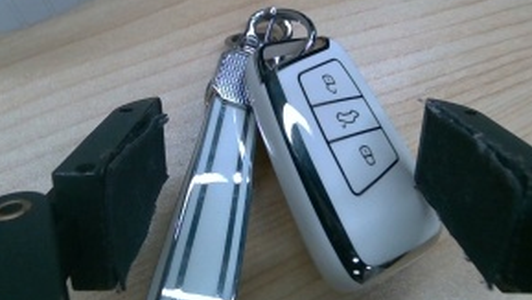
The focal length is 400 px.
(1) Give your best guess for how wide the white car key fob at (367, 218) is. Round it.
Solution: Around 0.03 m across.
(2) Can you tell how far the white car key fob at (367, 218) is from the camera? Round it.
Solution: 0.09 m from the camera.
